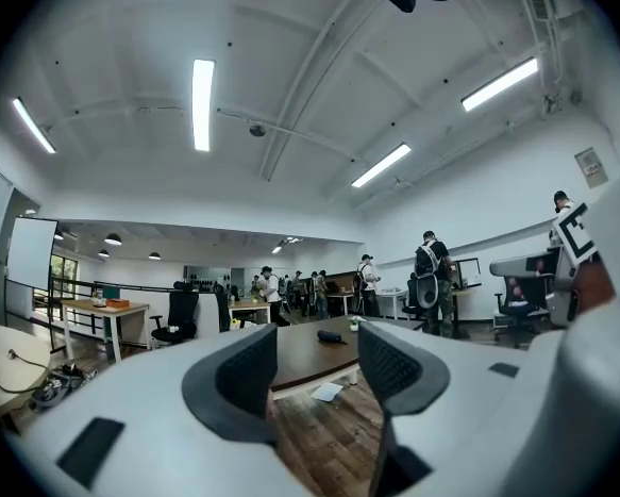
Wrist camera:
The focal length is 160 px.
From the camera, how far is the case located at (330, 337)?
About 83.7 cm from the camera.
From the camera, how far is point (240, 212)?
About 299.4 cm from the camera.
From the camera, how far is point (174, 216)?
About 240.7 cm from the camera.
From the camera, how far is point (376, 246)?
About 409.9 cm from the camera.
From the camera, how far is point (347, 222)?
About 417.1 cm from the camera.
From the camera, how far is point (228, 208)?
About 289.6 cm from the camera.
